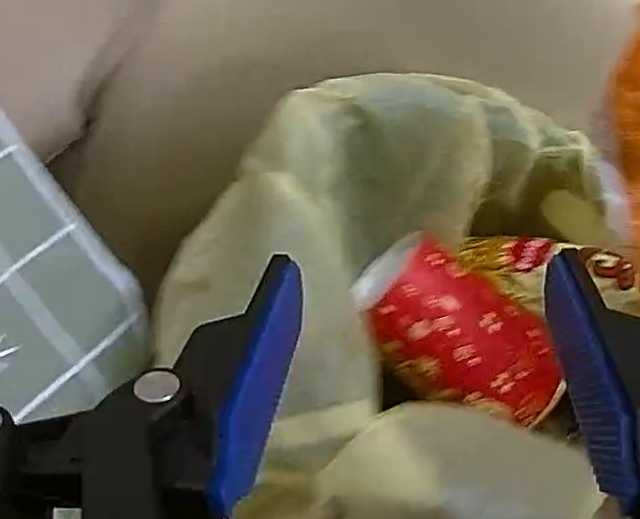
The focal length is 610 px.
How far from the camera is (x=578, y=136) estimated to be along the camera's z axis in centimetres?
28.3

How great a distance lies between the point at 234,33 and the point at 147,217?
10.0 centimetres

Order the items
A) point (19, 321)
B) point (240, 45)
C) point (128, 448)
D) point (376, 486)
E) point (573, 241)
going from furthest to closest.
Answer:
1. point (573, 241)
2. point (240, 45)
3. point (19, 321)
4. point (376, 486)
5. point (128, 448)

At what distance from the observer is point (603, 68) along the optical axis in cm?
26.4

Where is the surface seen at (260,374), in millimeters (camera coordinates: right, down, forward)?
(-10, 18, 97)

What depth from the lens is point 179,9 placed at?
9.24 inches

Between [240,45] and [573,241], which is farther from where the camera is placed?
[573,241]

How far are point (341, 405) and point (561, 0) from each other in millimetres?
208

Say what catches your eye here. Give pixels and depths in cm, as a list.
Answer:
- red paper cup (462,339): 21.6 cm

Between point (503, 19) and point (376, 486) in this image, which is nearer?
point (376, 486)

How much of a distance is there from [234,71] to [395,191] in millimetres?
85

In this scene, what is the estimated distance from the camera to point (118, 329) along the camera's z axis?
22.7 cm

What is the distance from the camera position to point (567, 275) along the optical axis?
107mm

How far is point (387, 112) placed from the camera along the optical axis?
9.57 inches

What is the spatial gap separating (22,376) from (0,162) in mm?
92

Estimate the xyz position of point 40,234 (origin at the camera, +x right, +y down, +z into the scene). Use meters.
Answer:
(-0.114, -0.005, 0.232)

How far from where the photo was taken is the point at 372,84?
24.2 centimetres

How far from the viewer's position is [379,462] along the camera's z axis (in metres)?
0.16
